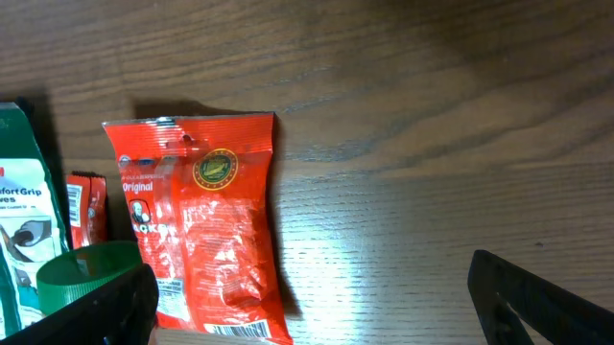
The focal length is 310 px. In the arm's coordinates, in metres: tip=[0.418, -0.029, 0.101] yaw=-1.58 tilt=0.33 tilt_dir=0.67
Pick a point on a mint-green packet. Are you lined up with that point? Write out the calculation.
Mint-green packet: pixel (33, 230)
Where the gripper would land: (341, 197)
Error right in the image ≈ -0.247 m
Error up in the image ≈ -0.039 m
Image right, in the arm's axes = (cos(yaw), sin(yaw)) = (cos(-1.58), sin(-1.58)) = (-0.009, -1.000)
Image up, in the arm's axes = (-sin(yaw), cos(yaw)) = (1.000, -0.009)
Move = error right × image right + error up × image up = -0.247 × (-0.009, -1.000) + (-0.039) × (1.000, -0.009) = (-0.037, 0.247) m
New position = tip + move = (0.418, -0.029) + (-0.037, 0.247) = (0.381, 0.218) m
Distance to move = √((-0.037)² + 0.247²) = 0.250 m
Lined up (within 0.02 m)? 0.250 ≥ 0.02, so no
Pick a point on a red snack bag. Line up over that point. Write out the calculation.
Red snack bag: pixel (86, 187)
Where the gripper would land: (341, 197)
Error right in the image ≈ -0.197 m
Error up in the image ≈ -0.003 m
Image right, in the arm's axes = (cos(yaw), sin(yaw)) = (cos(-1.58), sin(-1.58)) = (-0.009, -1.000)
Image up, in the arm's axes = (-sin(yaw), cos(yaw)) = (1.000, -0.009)
Move = error right × image right + error up × image up = -0.197 × (-0.009, -1.000) + (-0.003) × (1.000, -0.009) = (-0.001, 0.197) m
New position = tip + move = (0.418, -0.029) + (-0.001, 0.197) = (0.417, 0.168) m
Distance to move = √((-0.001)² + 0.197²) = 0.197 m
Lined up before the move (within 0.02 m)? 0.197 ≥ 0.02, so no
